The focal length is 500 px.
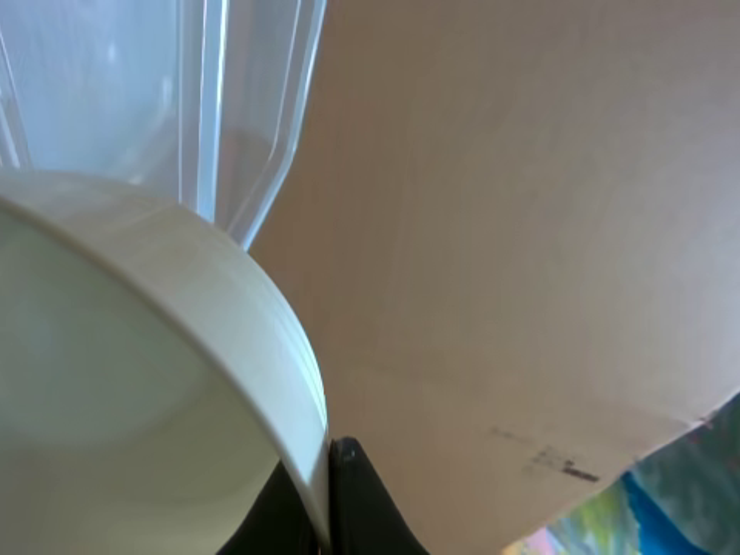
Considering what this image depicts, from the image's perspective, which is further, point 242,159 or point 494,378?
point 494,378

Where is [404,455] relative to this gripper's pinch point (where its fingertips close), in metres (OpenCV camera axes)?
(0.079, 0.331, 0.939)

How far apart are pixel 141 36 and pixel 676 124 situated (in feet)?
1.647

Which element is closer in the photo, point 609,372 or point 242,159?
point 242,159

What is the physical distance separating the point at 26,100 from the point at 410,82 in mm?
406

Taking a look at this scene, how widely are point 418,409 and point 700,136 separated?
598 millimetres

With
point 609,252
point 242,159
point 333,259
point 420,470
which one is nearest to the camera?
point 242,159

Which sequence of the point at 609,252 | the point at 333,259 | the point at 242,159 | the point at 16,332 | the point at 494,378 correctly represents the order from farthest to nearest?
the point at 494,378 → the point at 333,259 → the point at 609,252 → the point at 242,159 → the point at 16,332

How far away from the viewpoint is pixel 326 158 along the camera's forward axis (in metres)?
0.622

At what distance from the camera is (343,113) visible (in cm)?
58.1

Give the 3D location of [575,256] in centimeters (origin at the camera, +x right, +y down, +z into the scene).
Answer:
(25.4, -2.6, 64.6)

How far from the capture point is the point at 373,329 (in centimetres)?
80.5

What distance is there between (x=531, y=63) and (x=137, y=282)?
0.534 m

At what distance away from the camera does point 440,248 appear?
2.230ft

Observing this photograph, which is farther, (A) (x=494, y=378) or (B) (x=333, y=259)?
(A) (x=494, y=378)

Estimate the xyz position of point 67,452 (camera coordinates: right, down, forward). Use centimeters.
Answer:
(-7.7, 4.5, 12.1)

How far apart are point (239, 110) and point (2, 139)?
0.661ft

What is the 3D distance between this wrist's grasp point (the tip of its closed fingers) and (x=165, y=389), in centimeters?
4.6

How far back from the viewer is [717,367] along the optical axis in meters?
0.707

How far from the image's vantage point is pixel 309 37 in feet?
1.140

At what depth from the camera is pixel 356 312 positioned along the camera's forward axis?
78.9 cm

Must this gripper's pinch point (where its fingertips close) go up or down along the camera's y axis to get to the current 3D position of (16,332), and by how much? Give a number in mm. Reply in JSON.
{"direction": "up", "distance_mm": 22}

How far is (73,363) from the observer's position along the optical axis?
0.112 m

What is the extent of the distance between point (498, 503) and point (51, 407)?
1.109 m

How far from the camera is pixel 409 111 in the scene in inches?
22.27

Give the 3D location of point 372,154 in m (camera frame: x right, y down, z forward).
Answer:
(0.002, -0.148, 0.608)

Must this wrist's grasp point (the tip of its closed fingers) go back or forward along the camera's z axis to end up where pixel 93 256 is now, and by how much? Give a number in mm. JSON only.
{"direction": "back", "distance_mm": 34}
